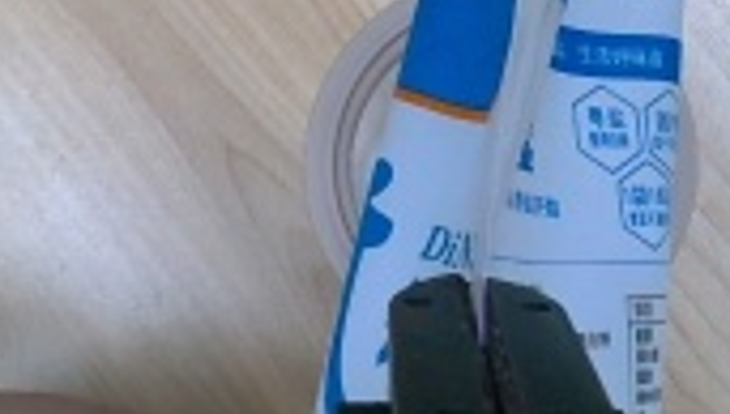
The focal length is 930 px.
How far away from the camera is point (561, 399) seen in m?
0.083

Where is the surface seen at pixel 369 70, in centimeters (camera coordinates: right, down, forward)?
(0.1, -2.7, 19.2)

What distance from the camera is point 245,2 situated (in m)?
0.292

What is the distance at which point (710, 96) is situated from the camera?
276 mm

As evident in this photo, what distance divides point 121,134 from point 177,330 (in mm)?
63

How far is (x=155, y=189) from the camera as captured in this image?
0.289 meters

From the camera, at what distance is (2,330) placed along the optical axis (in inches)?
11.42

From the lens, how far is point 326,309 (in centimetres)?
28.1

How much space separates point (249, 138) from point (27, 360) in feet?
0.321

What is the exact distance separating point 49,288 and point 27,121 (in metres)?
0.052

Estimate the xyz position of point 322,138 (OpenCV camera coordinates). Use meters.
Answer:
(-0.008, -0.013, 0.192)

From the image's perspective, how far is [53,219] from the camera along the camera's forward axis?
29.1 centimetres

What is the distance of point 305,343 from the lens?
28.1 centimetres

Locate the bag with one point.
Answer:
(599,134)
